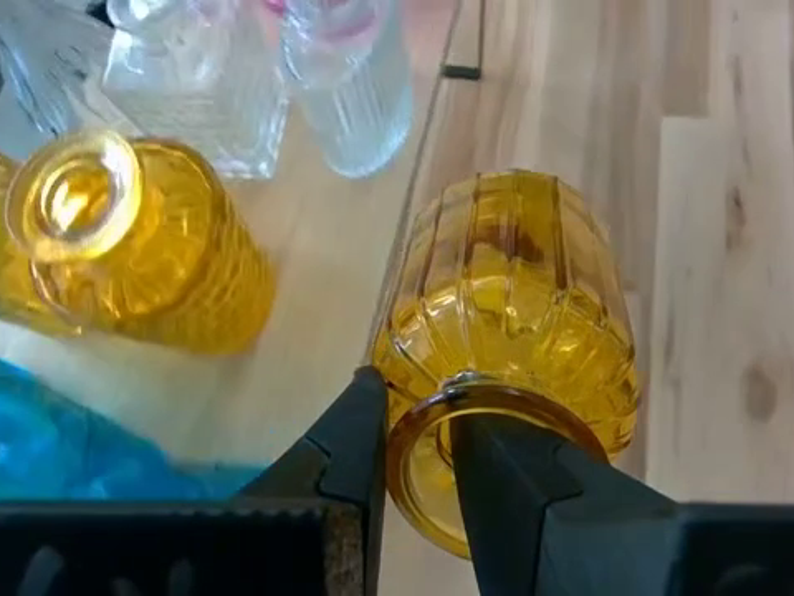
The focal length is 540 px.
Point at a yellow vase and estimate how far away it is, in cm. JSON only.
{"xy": [502, 340], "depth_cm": 9.9}
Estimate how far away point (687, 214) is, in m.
0.38
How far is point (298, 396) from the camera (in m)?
0.23
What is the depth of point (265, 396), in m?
0.23
